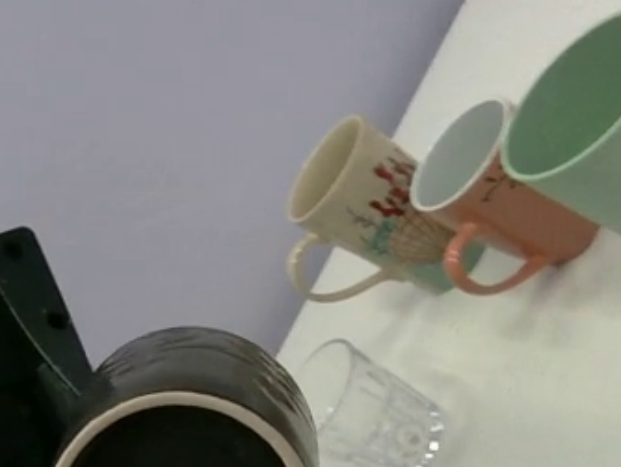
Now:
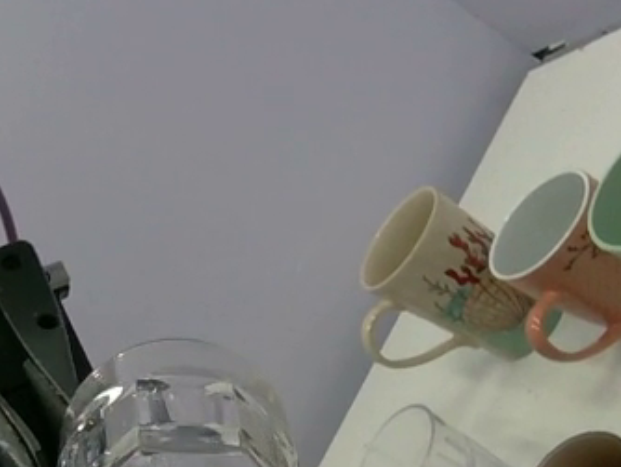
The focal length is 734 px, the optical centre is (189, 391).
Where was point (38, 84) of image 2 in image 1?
out of view
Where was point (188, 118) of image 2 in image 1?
[113, 39]
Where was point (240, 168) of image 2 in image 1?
[168, 94]
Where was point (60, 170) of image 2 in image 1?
out of view
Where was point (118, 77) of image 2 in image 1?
out of view
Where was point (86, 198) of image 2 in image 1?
[6, 125]
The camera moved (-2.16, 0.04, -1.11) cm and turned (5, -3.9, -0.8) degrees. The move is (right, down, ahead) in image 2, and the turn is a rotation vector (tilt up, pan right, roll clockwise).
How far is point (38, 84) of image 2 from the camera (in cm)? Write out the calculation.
In image 1: out of view, so can't triangulate
Depth: about 78.2 cm
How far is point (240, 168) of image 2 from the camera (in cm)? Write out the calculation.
In image 1: (168, 94)
Lens distortion: small
Corrected for the turn = (168, 94) rotated by (-5, 3.9, 0.8) degrees = (221, 166)
Disparity in x = 221 - 240 = -19 px
Pixels from centre = 221 - 189 = 32 px
Depth = (focal length * move right - pixels from centre * move ahead) / disparity = (734 * (-2.16) - 32 * (-1.11)) / (-19) = (-1585.44 - (-35.52)) / (-19) = -1549.92 / (-19) = 81.6 cm
